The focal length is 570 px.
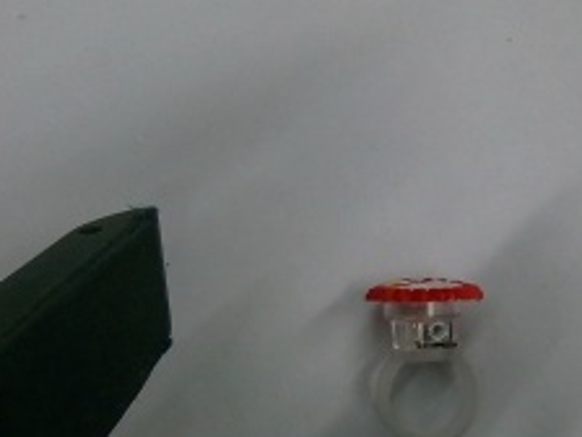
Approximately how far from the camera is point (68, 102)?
145 mm

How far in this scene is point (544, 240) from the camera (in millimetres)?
139

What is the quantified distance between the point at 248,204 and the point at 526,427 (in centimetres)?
8.3

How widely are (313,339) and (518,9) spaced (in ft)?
0.393

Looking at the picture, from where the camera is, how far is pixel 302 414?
12.3 cm

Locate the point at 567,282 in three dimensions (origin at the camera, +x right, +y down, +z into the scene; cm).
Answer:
(7.1, 1.7, 13.6)

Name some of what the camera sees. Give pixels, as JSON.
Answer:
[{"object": "ring", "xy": [427, 368]}]

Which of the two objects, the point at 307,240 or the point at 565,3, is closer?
the point at 307,240

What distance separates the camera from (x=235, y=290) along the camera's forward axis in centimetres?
13.2

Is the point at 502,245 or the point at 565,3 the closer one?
the point at 502,245

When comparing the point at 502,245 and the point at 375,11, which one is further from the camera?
the point at 375,11

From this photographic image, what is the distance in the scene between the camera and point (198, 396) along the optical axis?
12.4 cm

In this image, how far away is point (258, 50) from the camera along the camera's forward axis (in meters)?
0.154

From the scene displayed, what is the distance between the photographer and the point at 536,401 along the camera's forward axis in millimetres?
126

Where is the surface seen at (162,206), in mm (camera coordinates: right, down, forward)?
(-29, -3, 137)

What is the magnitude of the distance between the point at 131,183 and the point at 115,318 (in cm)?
6.4

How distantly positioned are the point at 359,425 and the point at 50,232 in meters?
0.079

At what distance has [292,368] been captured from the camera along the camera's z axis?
0.415 feet
